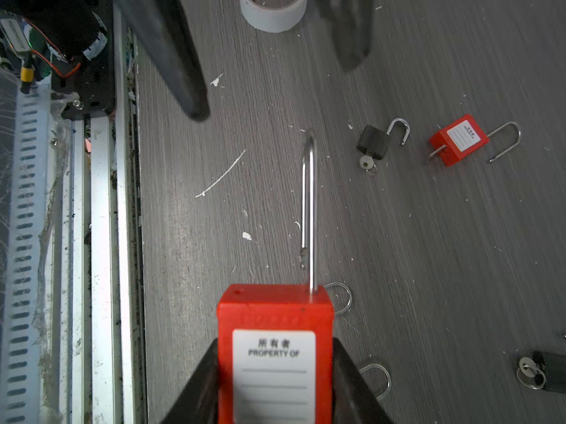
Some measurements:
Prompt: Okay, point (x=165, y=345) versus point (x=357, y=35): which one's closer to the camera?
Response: point (x=357, y=35)

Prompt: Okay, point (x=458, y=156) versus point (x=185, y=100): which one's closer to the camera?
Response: point (x=185, y=100)

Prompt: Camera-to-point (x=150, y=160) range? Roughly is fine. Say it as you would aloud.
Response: twenty-eight centimetres

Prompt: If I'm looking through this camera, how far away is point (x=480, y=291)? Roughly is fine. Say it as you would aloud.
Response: twenty-six centimetres

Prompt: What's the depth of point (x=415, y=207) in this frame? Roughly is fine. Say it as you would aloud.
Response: twenty-eight centimetres

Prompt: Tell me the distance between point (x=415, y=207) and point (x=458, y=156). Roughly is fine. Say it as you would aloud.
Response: seven centimetres

